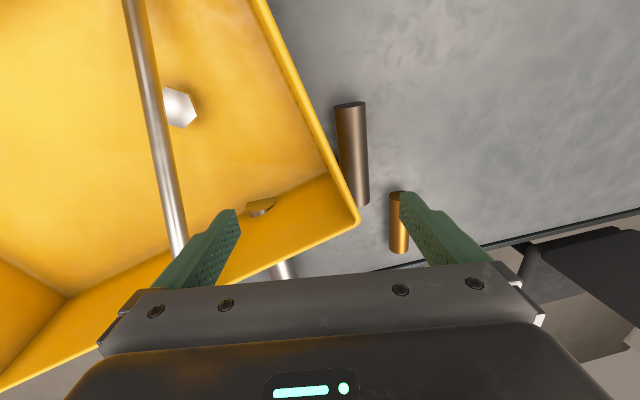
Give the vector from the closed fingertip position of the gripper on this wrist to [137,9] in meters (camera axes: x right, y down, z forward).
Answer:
(-0.194, -0.213, 0.090)

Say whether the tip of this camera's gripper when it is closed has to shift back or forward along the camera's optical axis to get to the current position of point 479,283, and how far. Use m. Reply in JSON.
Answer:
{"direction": "back", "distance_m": 0.097}

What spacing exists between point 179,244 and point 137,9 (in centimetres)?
26.0

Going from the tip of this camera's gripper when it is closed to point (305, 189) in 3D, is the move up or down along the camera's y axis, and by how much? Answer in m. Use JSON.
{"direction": "up", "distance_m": 0.028}

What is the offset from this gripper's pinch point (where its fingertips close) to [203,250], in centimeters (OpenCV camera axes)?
(-5.7, 1.6, -4.5)

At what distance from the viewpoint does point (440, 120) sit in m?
0.440

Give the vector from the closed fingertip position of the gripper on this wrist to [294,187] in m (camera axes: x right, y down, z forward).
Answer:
(-0.046, -0.033, 0.282)

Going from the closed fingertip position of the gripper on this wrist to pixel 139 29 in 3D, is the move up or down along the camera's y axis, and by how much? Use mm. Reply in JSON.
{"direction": "up", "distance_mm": 193}

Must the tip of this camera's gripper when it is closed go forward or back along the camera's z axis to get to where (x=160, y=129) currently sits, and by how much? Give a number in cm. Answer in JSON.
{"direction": "forward", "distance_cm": 10.5}

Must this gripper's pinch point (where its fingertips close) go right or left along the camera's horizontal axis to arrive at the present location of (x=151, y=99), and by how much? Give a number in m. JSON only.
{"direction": "left", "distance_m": 0.185}

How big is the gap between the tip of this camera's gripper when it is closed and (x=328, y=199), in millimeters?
202

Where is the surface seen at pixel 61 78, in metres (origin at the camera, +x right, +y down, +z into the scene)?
(-0.343, -0.161, 0.315)

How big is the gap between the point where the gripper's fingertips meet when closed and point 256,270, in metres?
0.183

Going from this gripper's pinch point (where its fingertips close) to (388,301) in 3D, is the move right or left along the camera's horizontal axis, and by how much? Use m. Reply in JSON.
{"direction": "right", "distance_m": 0.020}

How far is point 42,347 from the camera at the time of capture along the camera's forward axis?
37.4cm

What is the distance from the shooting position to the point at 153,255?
0.467 metres

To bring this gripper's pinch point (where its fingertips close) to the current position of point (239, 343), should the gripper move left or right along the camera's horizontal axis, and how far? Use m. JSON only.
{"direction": "left", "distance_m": 0.019}

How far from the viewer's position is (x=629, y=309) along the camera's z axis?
821mm

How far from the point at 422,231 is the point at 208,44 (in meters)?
0.366
